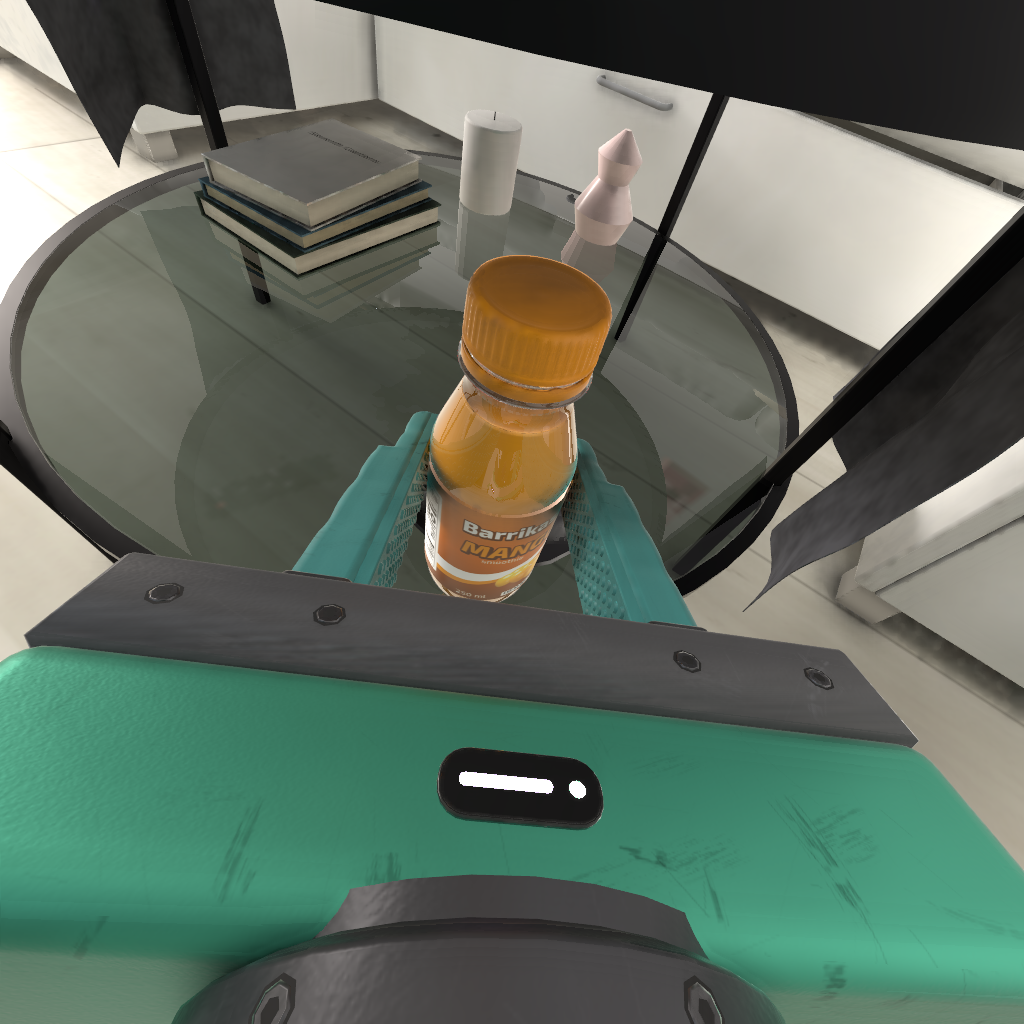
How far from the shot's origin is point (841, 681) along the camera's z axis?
79mm

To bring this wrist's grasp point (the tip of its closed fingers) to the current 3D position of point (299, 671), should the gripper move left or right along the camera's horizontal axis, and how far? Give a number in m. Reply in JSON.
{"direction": "left", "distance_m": 0.023}

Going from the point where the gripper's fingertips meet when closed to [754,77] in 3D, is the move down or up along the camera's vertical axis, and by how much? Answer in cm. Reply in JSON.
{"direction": "up", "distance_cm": 3.6}

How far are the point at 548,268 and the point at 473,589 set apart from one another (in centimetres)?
13.5

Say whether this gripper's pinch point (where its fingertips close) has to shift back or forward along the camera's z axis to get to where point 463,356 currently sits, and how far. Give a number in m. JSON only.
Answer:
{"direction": "back", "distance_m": 0.075}

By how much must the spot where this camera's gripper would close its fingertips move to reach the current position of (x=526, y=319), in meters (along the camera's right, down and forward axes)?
(0.009, -0.020, -0.092)

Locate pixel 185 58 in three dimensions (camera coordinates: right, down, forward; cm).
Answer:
(-34.1, -47.3, 47.7)

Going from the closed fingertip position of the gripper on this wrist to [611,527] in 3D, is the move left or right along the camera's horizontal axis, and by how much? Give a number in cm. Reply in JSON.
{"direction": "right", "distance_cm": 3.5}

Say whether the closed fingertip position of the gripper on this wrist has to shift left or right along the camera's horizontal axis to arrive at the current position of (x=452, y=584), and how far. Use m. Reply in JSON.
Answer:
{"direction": "left", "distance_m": 0.022}

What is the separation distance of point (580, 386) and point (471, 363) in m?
0.032

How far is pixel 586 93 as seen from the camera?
0.862 m

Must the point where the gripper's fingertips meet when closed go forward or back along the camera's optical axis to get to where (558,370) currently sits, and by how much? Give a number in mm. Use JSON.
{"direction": "back", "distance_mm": 86}

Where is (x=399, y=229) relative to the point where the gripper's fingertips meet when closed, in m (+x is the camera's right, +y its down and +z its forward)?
(-0.123, -0.295, 0.316)

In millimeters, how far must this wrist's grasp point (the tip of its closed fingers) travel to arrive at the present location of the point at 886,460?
191

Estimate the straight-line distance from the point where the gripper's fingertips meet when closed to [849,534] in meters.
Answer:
0.174

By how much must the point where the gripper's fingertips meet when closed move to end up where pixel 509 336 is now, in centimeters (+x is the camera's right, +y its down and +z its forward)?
(0.5, -1.6, -9.3)

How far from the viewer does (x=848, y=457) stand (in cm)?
36.1

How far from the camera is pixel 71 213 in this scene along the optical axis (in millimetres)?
743

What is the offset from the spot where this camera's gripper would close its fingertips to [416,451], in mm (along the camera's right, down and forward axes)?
(-28, 7, -48)

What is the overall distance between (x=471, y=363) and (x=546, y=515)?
6.4 cm
